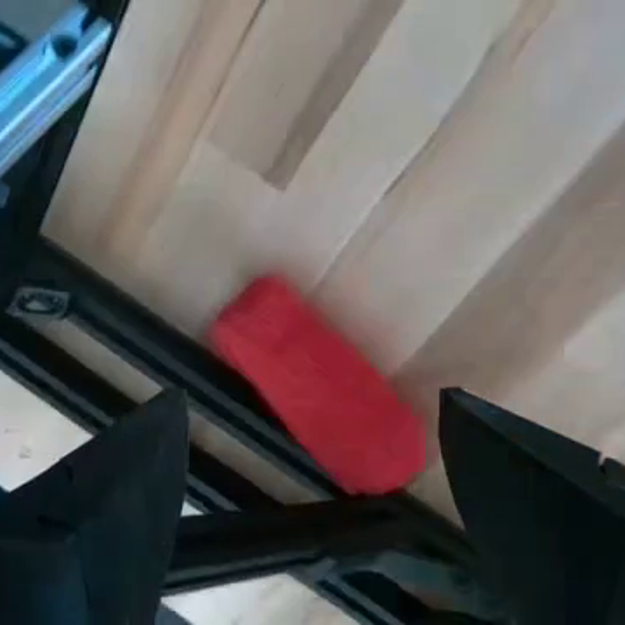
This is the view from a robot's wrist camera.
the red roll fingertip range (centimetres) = 12.7
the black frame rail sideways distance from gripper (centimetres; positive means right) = -6.3
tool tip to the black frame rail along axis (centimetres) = 15.2
